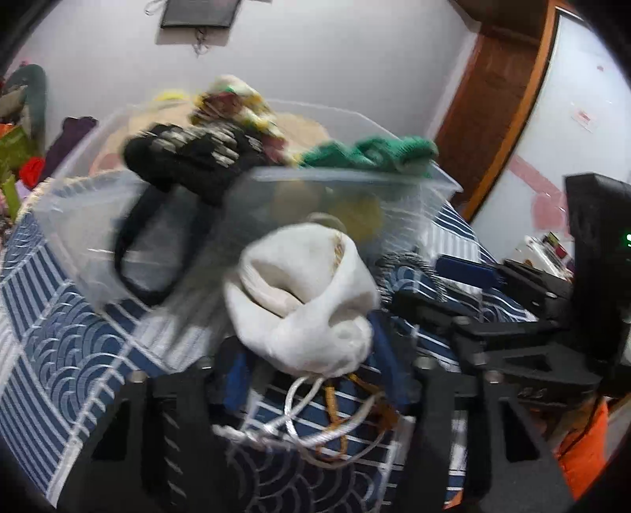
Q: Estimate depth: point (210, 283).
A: About 0.127 meters
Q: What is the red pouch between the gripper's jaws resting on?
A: The pouch between the jaws is white, not red, and it is held above a blue and white patterned cloth.
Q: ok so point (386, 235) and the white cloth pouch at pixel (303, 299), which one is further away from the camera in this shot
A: Point (386, 235)
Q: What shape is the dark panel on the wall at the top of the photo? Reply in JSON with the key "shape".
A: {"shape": "rectangle"}
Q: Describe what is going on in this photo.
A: A black gripper with blue pads is holding a white cloth pouch with trailing cords over a blue and white patterned cloth. Behind it is a clear plastic bin with a black item, a green item and some multicoloured fabric at its rim. A pale wall and a brown wooden door are in the background, and another black device is on the right.
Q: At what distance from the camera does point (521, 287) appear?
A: About 0.128 meters
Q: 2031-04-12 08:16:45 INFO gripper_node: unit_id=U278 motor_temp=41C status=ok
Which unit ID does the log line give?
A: U278
